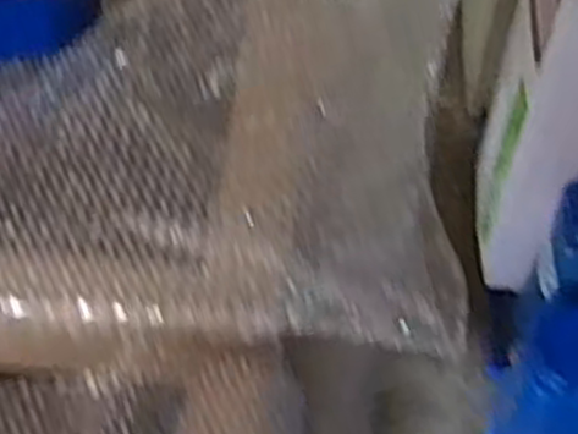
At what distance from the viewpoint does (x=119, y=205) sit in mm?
596

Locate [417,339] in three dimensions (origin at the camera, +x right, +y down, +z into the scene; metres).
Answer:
(0.079, 0.075, 0.580)

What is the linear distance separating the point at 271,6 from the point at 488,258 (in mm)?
1071

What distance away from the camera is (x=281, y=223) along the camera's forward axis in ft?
1.950

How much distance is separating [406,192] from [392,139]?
4.1 cm

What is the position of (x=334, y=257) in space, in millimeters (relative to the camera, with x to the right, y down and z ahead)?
(29, 26, 598)

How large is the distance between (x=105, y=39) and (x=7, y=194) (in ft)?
0.442

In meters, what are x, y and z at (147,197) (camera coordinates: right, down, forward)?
(-0.085, -0.011, 0.597)

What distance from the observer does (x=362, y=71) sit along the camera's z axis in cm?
68.9

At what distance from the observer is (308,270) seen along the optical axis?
58.2 cm

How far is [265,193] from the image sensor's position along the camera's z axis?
0.602 metres

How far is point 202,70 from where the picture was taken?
654 mm

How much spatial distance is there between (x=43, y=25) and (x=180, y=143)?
5.02 inches

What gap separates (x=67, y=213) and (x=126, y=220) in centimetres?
3.6

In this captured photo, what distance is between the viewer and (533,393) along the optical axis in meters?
1.295

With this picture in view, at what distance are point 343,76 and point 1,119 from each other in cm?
22.7

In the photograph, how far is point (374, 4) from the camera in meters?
0.702

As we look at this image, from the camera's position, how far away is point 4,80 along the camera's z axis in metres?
0.662
